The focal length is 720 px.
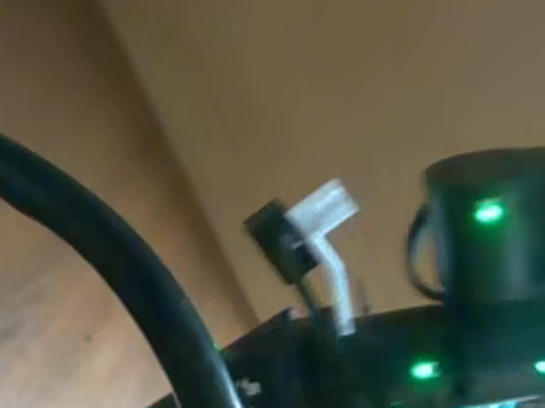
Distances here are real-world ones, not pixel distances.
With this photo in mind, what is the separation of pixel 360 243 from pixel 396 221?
0.056 meters

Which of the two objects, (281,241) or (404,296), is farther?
(404,296)

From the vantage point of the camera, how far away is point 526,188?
1.073 ft

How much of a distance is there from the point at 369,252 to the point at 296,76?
245 millimetres

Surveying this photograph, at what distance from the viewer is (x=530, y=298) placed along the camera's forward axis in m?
0.339

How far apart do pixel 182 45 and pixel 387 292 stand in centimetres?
40.8

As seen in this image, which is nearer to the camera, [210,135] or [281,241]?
[281,241]

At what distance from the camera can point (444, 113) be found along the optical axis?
33.06 inches

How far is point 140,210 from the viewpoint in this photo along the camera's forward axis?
0.786 m

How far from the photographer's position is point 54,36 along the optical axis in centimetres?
73.5

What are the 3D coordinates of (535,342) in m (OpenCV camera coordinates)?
(0.125, 0.067, 0.338)

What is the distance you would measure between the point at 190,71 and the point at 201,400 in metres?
0.830

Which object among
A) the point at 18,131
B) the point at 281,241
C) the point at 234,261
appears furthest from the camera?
the point at 234,261

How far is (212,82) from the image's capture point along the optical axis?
88.5cm

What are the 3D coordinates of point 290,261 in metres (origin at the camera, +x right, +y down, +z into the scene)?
(0.009, 0.030, 0.362)

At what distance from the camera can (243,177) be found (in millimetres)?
927

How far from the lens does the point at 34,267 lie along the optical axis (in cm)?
58.3

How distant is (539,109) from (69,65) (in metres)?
0.510

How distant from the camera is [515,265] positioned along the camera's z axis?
33.4cm

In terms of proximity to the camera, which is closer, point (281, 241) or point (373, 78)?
point (281, 241)

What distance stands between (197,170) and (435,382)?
63.5 centimetres

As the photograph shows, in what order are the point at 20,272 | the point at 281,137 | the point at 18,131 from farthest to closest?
the point at 281,137 → the point at 18,131 → the point at 20,272

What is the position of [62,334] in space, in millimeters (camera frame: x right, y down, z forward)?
(-176, 109, 592)
